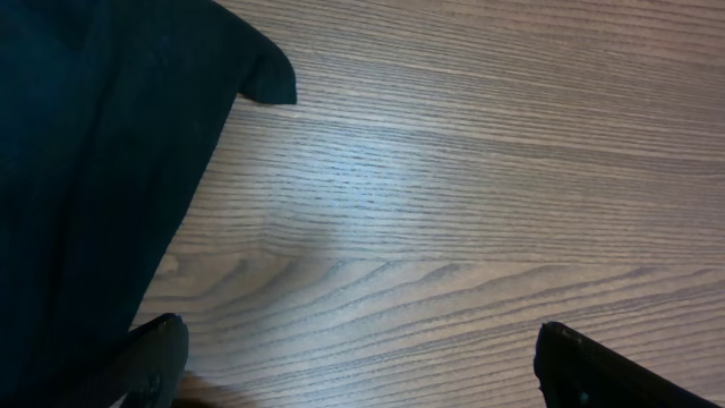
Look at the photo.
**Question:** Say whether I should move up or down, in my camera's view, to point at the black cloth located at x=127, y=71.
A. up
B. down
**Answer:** A.

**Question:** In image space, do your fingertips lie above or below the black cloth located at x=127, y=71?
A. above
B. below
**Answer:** B.

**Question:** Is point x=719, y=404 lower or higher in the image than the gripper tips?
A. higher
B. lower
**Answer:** B.

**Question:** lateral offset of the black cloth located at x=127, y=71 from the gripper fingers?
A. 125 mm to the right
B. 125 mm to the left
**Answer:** B.

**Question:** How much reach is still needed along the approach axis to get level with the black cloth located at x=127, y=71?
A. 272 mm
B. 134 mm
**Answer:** B.

